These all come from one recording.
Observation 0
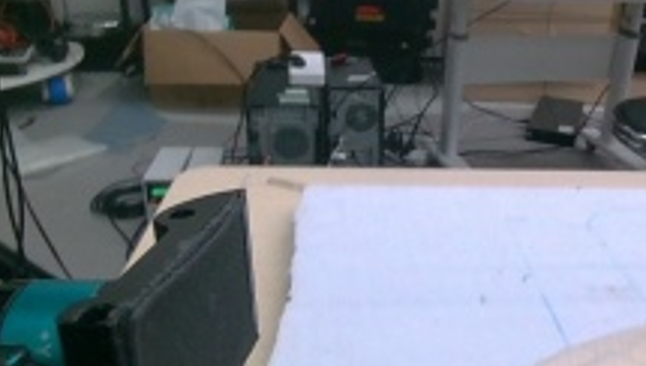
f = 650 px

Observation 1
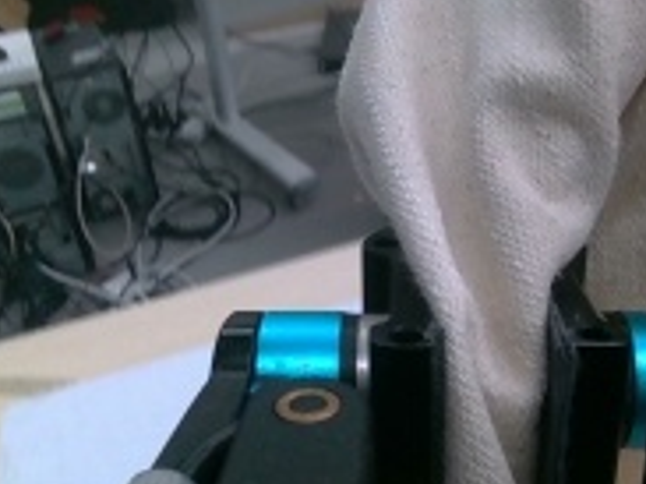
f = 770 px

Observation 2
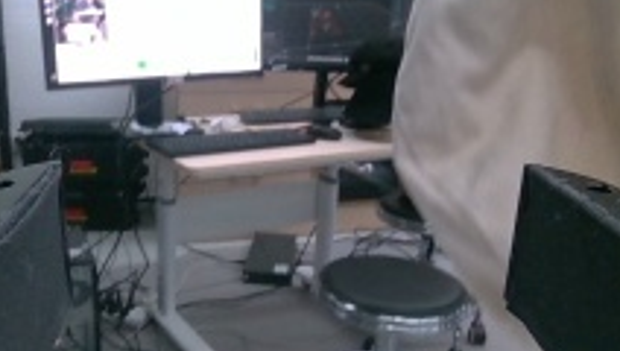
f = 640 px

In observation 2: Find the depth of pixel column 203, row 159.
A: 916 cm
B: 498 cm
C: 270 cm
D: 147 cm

D

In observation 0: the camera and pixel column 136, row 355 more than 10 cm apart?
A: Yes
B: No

B

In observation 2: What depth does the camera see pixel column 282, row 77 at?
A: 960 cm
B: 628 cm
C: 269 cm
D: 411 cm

C

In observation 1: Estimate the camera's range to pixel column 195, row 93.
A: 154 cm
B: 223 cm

B

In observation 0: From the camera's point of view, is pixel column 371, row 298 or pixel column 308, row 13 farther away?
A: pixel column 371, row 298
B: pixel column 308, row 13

B

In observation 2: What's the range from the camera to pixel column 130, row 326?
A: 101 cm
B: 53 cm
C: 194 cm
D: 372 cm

C

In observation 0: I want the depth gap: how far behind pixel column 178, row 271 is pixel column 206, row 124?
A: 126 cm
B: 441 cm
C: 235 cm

C

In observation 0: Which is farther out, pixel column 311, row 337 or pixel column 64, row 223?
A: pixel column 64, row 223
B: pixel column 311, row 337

A

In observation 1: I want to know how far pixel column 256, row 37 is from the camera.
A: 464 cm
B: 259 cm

B

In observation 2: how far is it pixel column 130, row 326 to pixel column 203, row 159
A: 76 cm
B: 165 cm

A

